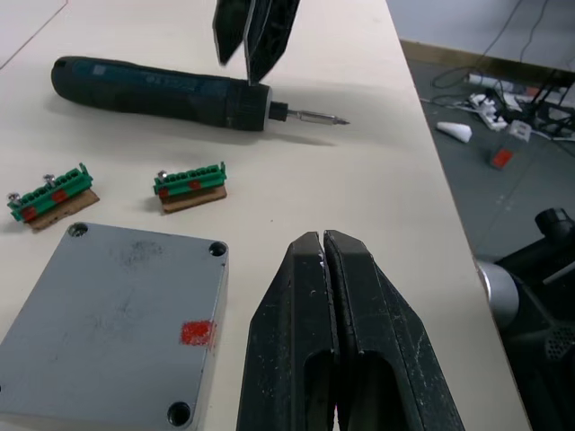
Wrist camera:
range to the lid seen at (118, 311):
0.135 meters
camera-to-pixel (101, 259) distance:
0.148 meters
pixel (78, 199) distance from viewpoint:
0.222 meters
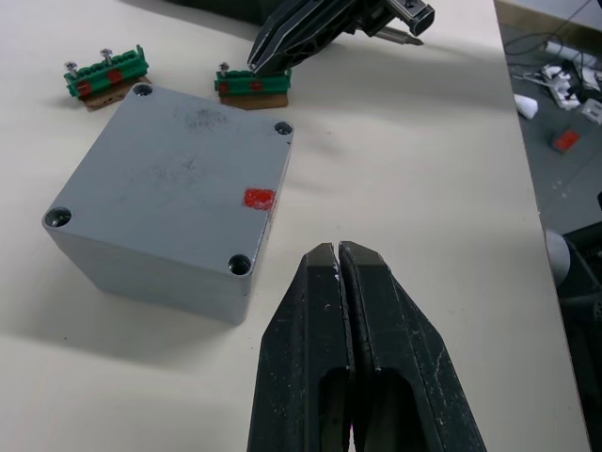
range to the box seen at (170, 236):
0.124 meters
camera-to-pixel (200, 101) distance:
0.159 meters
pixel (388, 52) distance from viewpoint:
0.284 meters
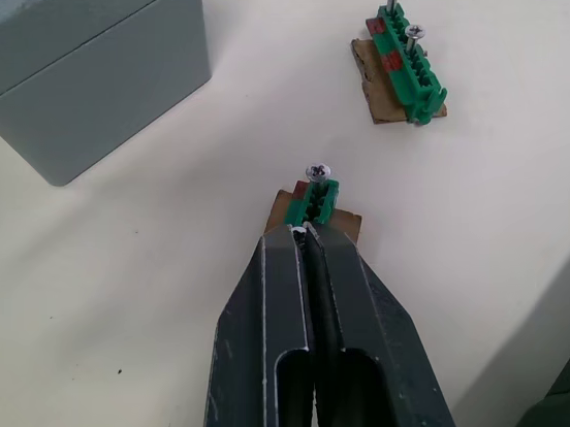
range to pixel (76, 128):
0.121 meters
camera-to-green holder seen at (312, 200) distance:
0.121 meters
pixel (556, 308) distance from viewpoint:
0.115 meters
